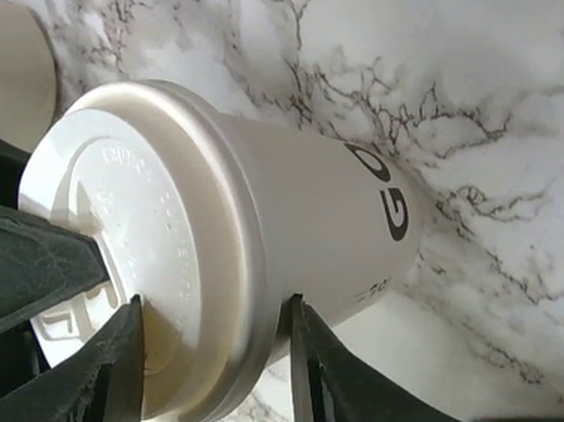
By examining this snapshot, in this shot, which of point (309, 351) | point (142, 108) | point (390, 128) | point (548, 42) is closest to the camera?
point (309, 351)

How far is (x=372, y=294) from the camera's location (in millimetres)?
195

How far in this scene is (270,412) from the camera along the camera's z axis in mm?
267

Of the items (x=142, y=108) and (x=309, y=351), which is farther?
(x=142, y=108)

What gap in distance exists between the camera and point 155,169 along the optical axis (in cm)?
12.4

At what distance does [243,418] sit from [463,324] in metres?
0.122

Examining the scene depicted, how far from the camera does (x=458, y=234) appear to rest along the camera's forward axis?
20.9 cm

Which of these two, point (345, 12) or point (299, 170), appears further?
point (345, 12)

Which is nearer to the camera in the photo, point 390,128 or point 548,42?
point 548,42

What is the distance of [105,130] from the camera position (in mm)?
133

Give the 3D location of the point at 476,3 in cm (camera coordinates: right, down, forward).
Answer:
(6.4, -6.8, 20.0)

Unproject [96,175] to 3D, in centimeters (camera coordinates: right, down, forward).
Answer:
(-4.5, -0.9, 14.0)

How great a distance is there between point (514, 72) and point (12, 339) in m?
0.313

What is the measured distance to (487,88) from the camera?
20.0 cm

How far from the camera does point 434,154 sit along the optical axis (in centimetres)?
21.2

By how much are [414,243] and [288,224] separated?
0.278 ft

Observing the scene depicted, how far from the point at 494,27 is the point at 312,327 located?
127mm

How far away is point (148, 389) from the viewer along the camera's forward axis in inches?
5.22

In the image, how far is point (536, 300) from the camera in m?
0.194

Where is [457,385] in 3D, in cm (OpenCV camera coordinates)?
(6.3, 6.3, 21.2)

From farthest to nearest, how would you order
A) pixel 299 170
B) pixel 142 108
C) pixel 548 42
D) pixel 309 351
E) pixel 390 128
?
pixel 390 128, pixel 548 42, pixel 299 170, pixel 142 108, pixel 309 351

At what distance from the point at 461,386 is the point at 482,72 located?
0.110 m

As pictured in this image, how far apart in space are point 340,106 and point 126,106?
11.6 cm
